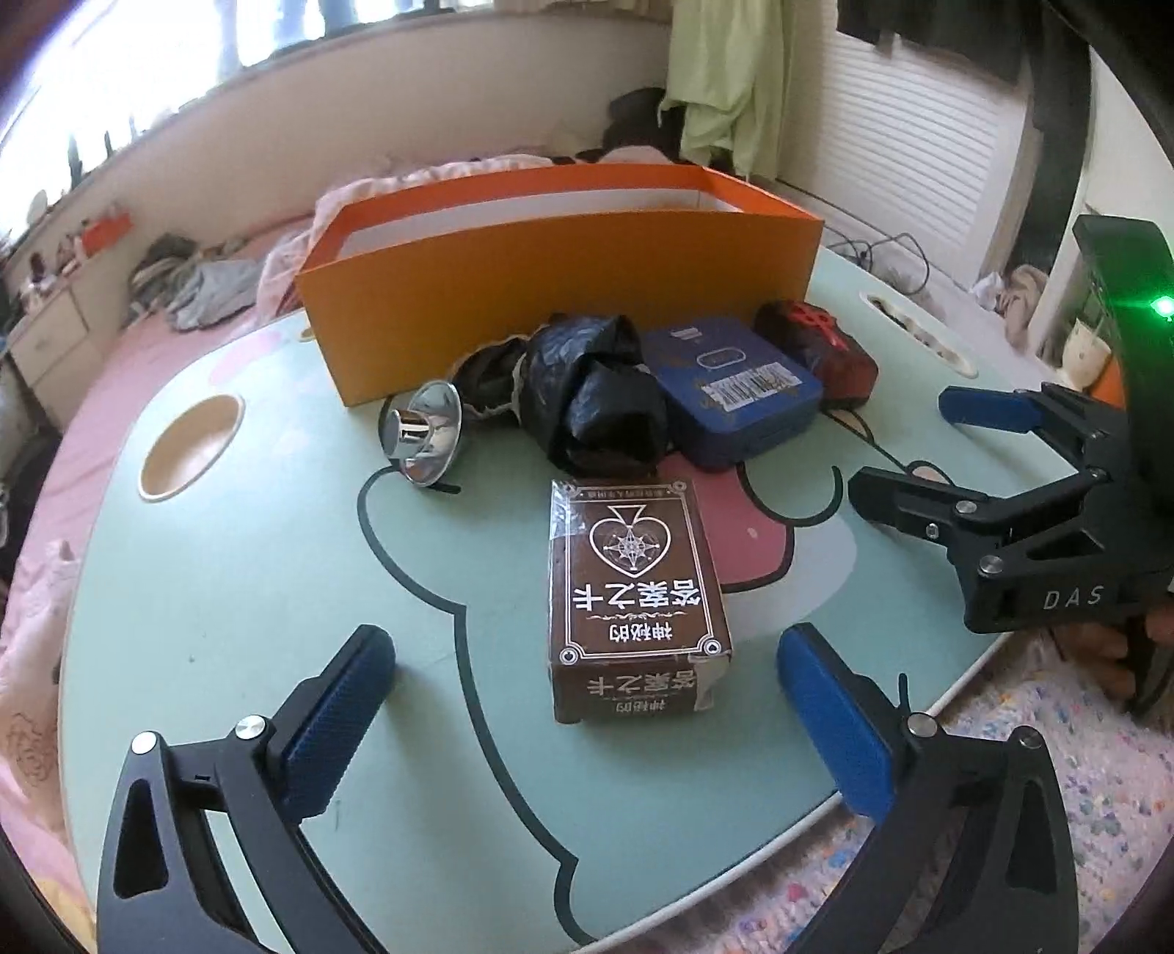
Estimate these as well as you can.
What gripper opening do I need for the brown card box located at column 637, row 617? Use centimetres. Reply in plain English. The true width of the brown card box located at column 637, row 617 is 3.7 cm.
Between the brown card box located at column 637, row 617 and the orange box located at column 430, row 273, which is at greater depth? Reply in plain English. Comparing the orange box located at column 430, row 273 and the brown card box located at column 637, row 617, the more distant object is the orange box.
